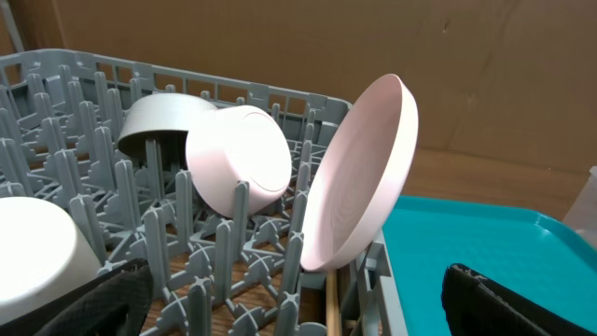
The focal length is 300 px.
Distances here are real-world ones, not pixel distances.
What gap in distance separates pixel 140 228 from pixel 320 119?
1.030 feet

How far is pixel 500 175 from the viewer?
1.907 ft

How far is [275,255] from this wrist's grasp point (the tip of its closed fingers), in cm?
21.1

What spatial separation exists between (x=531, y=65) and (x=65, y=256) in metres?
0.705

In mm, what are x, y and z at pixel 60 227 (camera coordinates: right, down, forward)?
(-126, 31, 158)

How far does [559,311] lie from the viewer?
312mm

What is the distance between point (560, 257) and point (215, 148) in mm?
449

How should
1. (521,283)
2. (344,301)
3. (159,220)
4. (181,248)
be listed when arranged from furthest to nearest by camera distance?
(521,283)
(181,248)
(344,301)
(159,220)

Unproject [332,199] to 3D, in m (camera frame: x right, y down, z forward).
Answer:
(0.036, 0.033, 0.333)

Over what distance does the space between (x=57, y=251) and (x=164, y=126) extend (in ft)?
0.500

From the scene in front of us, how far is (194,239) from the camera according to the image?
297 mm

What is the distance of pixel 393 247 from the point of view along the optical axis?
1.171ft

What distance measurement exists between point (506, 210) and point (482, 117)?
23.5 cm

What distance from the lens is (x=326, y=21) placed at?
51.5cm

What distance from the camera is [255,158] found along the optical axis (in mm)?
289

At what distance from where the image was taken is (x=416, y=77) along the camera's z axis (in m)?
0.562

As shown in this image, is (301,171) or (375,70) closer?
(301,171)

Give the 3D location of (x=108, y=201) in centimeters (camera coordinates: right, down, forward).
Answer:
(-19.3, 3.2, 30.4)

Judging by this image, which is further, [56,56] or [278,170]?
[56,56]

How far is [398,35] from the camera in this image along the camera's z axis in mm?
524

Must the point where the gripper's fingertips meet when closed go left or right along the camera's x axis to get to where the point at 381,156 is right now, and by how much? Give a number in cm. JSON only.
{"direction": "right", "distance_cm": 7.4}

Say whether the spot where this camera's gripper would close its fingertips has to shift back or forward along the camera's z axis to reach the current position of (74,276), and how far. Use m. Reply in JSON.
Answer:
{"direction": "forward", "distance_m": 0.066}

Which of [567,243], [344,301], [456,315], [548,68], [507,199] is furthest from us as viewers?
[548,68]

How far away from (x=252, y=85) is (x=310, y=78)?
0.134 metres

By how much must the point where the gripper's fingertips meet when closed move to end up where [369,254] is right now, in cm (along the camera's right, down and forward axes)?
(5.1, 2.7, 12.2)

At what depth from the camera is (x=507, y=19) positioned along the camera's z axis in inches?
19.83

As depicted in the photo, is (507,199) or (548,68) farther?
(548,68)
